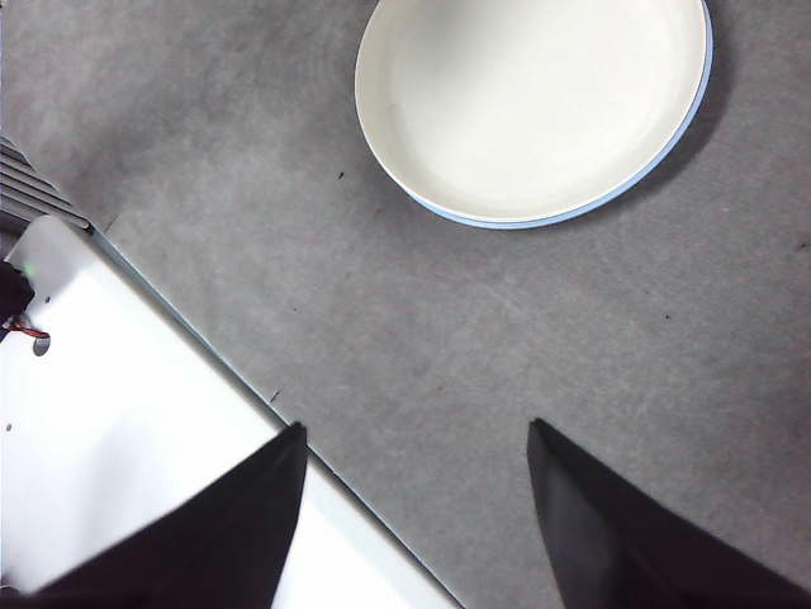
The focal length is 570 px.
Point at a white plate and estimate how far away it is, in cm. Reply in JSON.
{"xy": [532, 103], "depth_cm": 35.5}
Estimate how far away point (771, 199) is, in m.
0.295
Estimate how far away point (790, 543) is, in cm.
26.1
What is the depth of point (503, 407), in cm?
32.2
